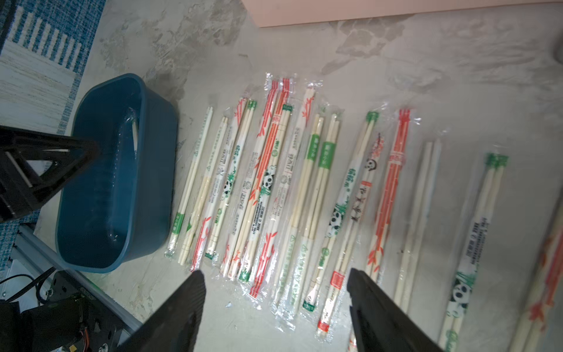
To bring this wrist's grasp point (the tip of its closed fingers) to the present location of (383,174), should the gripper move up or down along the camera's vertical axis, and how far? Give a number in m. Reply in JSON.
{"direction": "up", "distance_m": 0.051}

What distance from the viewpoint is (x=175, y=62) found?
34.6cm

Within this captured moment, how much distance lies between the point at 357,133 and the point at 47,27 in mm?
709

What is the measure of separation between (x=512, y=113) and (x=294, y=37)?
0.777ft

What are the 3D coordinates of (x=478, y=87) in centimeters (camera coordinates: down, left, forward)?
(-7.5, -18.6, 18.2)

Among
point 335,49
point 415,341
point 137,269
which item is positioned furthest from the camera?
point 137,269

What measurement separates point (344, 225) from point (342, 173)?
52 mm

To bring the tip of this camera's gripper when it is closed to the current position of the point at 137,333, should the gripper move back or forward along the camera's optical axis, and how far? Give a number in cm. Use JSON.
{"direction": "back", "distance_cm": 3.3}

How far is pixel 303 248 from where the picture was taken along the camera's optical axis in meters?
0.215

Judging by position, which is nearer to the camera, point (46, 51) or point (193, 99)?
point (193, 99)

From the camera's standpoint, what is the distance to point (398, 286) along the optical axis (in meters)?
0.180

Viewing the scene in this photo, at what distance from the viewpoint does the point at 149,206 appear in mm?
253

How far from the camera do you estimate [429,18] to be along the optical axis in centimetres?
20.7

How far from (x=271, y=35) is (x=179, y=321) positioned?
12.29 inches

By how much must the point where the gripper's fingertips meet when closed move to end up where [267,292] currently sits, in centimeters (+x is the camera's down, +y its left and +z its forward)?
(7.4, 1.1, 12.9)

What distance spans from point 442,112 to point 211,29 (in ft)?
1.128

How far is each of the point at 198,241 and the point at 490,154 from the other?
32.2cm

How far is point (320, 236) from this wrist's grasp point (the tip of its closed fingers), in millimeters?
130

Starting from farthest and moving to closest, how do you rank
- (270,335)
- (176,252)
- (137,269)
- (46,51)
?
(46,51)
(137,269)
(176,252)
(270,335)

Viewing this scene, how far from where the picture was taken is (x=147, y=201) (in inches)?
9.86

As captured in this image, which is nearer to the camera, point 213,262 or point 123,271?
point 213,262

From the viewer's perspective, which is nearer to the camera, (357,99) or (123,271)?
(357,99)

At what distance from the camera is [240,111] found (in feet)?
0.888

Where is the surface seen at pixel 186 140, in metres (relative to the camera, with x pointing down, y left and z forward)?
(-0.050, 0.141, 0.308)

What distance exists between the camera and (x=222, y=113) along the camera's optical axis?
0.290m

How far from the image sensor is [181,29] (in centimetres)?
35.4

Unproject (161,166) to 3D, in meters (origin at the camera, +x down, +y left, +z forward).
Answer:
(-0.011, 0.161, 0.274)
